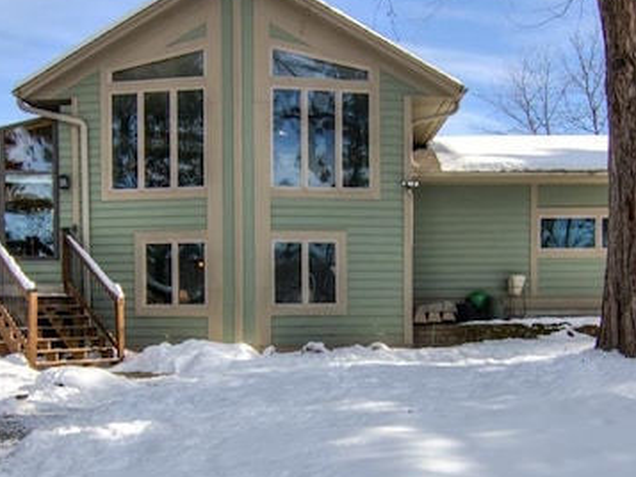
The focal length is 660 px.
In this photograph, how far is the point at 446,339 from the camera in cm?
1091

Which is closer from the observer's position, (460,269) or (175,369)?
(175,369)

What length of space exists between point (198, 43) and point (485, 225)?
19.6ft

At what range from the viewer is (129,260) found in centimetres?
1086

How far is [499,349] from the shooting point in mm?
9551

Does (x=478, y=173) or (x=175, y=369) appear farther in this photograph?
(x=478, y=173)

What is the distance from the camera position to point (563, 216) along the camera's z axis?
12189 millimetres

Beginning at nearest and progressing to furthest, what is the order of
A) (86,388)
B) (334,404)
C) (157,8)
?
(334,404), (86,388), (157,8)

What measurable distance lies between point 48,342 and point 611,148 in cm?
765

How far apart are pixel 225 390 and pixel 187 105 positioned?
5533 millimetres

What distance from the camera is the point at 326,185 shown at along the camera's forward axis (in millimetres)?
10829

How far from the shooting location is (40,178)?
1106 cm

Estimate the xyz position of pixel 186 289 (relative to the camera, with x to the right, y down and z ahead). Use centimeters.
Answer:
(-214, 82, 1071)

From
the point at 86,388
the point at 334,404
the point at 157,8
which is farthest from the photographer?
the point at 157,8

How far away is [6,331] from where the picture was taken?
9.32m

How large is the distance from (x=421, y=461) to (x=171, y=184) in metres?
7.71

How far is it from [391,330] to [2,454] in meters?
6.88

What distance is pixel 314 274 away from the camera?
424 inches

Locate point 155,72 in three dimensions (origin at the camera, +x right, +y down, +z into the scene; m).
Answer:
(-2.66, -2.74, 10.84)

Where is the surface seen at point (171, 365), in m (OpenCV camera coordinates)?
(-1.92, 1.67, 8.67)

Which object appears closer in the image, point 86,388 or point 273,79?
point 86,388

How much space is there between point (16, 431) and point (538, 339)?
7.64m

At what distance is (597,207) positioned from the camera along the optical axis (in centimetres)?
1215
